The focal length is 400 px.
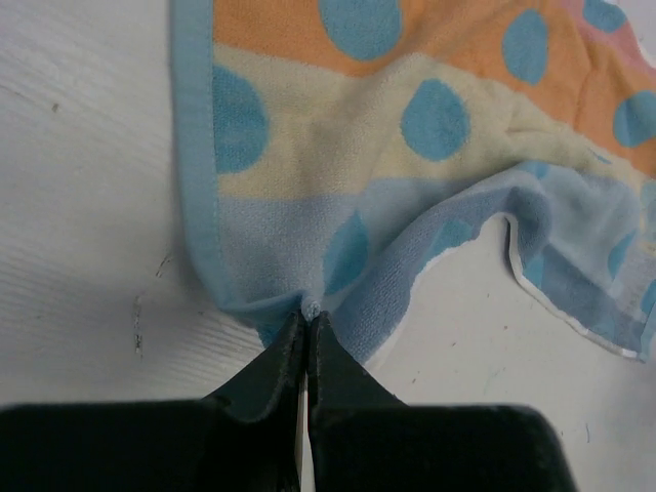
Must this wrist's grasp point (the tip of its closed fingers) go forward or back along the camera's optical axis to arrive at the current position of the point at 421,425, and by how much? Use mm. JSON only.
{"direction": "back", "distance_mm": 116}

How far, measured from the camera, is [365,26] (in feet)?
0.614

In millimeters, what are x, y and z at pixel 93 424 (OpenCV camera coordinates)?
(-20, 14, 32)

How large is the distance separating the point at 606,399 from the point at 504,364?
0.567 feet

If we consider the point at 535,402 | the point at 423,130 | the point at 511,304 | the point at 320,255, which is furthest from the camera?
the point at 535,402

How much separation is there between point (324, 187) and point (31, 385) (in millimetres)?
137

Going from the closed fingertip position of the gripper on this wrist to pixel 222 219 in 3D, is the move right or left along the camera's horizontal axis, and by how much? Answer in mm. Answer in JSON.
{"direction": "left", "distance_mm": 38}

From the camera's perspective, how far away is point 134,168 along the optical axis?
0.150 meters

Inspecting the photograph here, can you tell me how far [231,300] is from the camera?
170mm

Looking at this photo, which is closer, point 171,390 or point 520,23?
point 171,390

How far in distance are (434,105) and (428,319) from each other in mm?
122

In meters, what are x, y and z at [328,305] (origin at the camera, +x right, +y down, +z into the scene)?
(-0.003, 0.027, 0.191)

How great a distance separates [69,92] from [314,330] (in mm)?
118

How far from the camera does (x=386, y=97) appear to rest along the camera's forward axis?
0.190 metres

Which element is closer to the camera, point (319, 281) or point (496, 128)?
point (319, 281)

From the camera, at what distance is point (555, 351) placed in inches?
12.46

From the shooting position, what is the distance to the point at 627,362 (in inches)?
15.15

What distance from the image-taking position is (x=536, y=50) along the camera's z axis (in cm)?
24.7

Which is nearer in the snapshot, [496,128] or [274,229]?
[274,229]

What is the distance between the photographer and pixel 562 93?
0.874 feet

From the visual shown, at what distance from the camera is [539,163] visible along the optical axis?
24.7cm

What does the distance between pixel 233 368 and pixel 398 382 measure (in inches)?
4.02

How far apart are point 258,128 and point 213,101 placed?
2.1cm

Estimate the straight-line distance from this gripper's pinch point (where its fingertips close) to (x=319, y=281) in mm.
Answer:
40

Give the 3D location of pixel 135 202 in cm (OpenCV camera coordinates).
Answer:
(-7.6, -1.8, 15.2)

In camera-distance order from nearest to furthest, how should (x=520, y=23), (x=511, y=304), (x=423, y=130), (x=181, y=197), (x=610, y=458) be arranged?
(x=181, y=197) → (x=423, y=130) → (x=520, y=23) → (x=511, y=304) → (x=610, y=458)

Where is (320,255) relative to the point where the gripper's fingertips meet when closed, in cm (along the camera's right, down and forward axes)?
(0.2, -2.1, 3.7)
